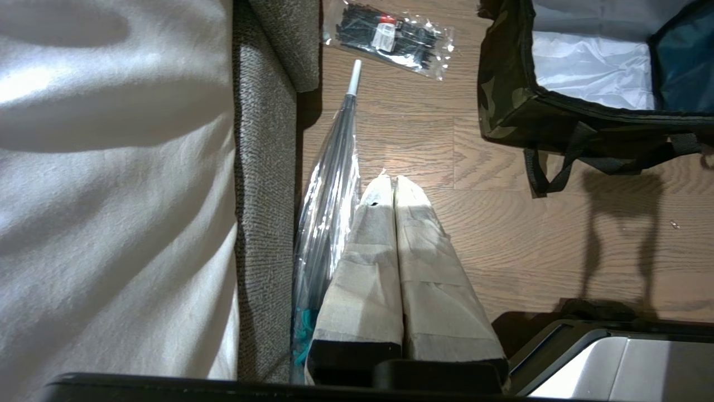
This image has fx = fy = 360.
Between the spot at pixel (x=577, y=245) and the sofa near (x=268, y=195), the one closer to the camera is the sofa near (x=268, y=195).
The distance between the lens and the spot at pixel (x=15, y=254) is 4.8 in.
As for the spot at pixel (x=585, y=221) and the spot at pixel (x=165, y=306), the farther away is the spot at pixel (x=585, y=221).
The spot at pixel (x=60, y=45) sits 5.4 in from the camera.
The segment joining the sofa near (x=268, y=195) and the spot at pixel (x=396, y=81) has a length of 15.5 in.
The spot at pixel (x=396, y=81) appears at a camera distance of 26.1 in.
